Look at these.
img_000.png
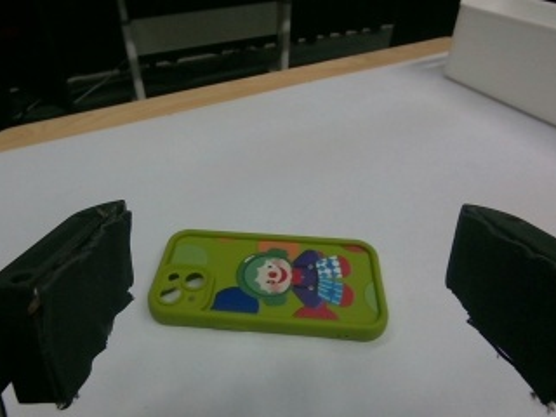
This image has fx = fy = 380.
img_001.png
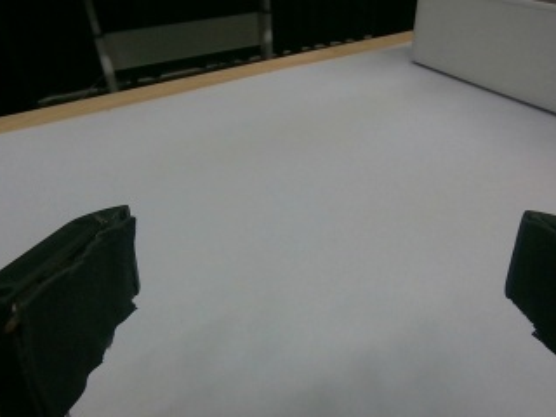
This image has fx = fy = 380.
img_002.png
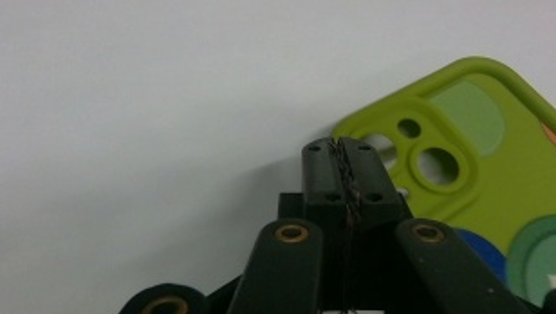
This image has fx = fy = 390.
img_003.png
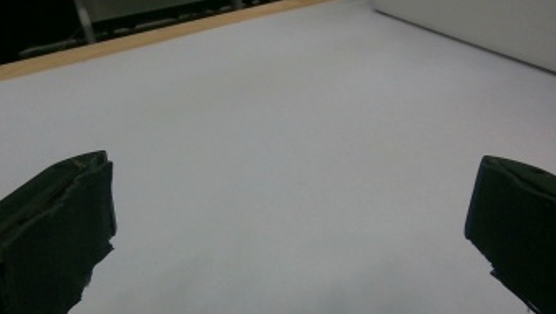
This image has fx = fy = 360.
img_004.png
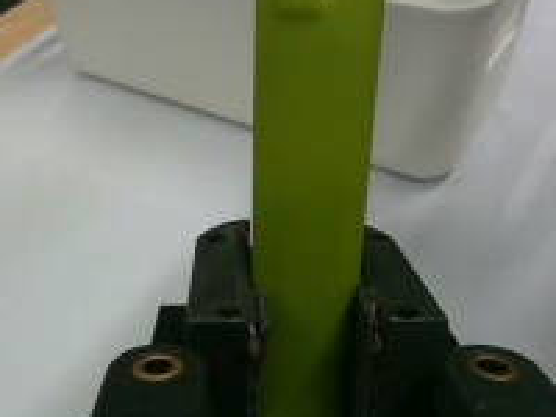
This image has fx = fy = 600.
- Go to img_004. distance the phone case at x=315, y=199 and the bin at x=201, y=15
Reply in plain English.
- Straight-line distance, the phone case at x=315, y=199 to the bin at x=201, y=15: 238 mm.
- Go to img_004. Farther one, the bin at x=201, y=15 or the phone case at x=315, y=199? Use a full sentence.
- Comparing the phone case at x=315, y=199 and the bin at x=201, y=15, the more distant object is the bin.
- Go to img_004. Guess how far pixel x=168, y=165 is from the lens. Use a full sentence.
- In camera coordinates, pixel x=168, y=165 has a depth of 328 mm.
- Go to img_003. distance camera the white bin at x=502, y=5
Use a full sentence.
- The white bin at x=502, y=5 has a depth from the camera of 372 mm.
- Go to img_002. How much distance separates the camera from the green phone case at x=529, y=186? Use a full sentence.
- The distance from the camera to the green phone case at x=529, y=186 is 120 mm.
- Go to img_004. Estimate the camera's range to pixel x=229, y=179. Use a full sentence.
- The distance between the lens and pixel x=229, y=179 is 316 mm.
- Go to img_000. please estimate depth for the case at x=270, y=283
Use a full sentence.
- From the lens, the case at x=270, y=283 is about 245 mm away.
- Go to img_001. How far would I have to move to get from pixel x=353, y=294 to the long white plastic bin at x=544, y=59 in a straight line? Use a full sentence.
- Measured point to point, pixel x=353, y=294 and the long white plastic bin at x=544, y=59 are 327 mm apart.
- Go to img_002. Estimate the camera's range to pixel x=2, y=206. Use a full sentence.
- The z-distance from the camera to pixel x=2, y=206 is 113 mm.
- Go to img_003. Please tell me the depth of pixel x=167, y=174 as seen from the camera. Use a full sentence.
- The range from the camera to pixel x=167, y=174 is 241 mm.
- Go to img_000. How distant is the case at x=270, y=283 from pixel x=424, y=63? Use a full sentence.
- Pixel x=424, y=63 and the case at x=270, y=283 are 477 mm apart.
